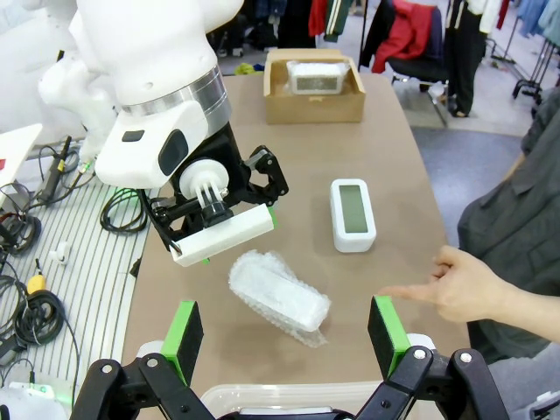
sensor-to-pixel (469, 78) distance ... 1.93 meters
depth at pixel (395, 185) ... 0.65 meters
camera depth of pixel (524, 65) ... 2.77 meters
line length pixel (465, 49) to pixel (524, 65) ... 2.09 meters
